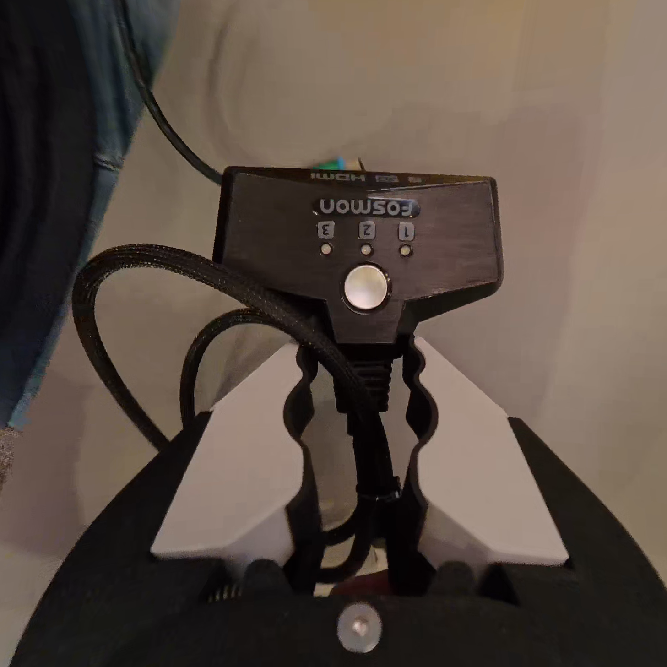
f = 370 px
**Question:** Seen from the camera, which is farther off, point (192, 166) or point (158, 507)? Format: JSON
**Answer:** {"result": "point (192, 166)"}

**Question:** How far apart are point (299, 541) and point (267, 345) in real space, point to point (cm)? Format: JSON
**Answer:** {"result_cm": 18.0}

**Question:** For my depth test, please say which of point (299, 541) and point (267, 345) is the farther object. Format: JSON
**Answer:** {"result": "point (267, 345)"}

